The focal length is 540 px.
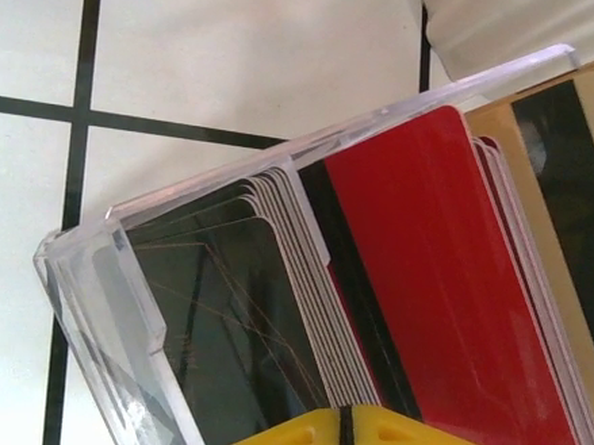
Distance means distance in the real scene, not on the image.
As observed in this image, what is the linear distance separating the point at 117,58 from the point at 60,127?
0.076 feet

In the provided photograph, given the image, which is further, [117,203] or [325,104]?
[325,104]

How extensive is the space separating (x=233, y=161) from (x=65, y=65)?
0.048 meters

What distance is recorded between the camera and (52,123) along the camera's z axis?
0.137 meters

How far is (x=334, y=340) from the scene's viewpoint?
0.096 metres

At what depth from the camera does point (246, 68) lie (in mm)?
155

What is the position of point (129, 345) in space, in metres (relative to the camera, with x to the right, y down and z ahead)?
(-0.042, 0.031, 0.135)

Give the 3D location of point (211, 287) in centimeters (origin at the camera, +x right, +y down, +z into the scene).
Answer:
(-1.7, 1.3, 11.1)

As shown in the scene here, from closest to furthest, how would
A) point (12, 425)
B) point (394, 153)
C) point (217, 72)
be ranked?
point (394, 153) → point (12, 425) → point (217, 72)

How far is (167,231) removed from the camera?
0.116 metres

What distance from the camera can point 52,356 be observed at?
133 mm

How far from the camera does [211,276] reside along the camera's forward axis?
0.111 metres

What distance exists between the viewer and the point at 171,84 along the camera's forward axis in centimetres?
14.7

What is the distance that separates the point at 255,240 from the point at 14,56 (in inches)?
3.22

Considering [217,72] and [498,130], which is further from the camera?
[217,72]

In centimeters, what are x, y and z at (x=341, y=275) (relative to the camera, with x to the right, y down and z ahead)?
(0.8, 1.0, 10.0)

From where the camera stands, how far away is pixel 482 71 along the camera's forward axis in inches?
6.52

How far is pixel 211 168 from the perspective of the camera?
14.9 cm

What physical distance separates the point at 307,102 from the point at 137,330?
8.0cm

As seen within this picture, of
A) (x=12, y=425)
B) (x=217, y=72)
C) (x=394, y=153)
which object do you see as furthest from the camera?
(x=217, y=72)

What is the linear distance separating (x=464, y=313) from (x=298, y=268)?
0.031m

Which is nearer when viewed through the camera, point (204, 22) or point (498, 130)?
point (498, 130)

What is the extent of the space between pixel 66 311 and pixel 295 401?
6.7 cm
